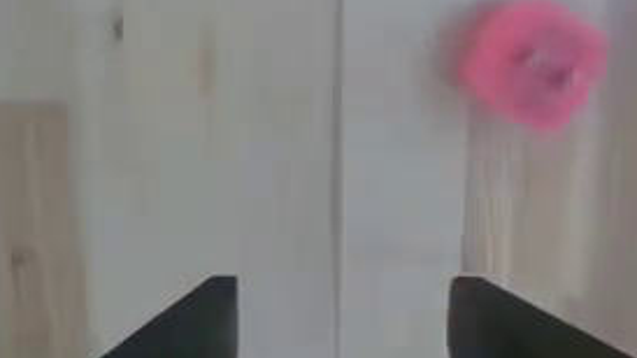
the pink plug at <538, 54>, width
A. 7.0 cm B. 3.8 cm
B.
